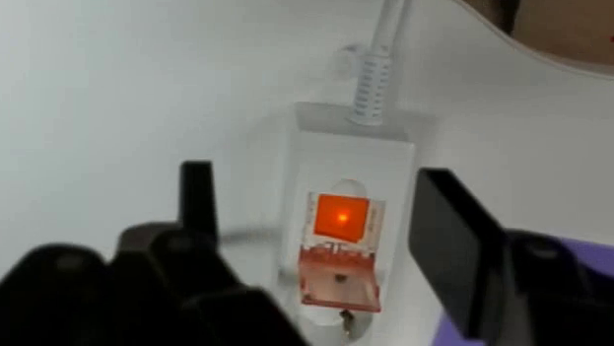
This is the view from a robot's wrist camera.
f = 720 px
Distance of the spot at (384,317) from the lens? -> The z-distance from the camera to the spot at (384,317) is 394 millimetres.
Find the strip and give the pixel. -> (341,159)
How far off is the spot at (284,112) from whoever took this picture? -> The range from the camera to the spot at (284,112) is 340 millimetres.
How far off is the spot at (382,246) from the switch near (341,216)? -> Taking depth into account, the switch near (341,216) and the spot at (382,246) are 24 millimetres apart.
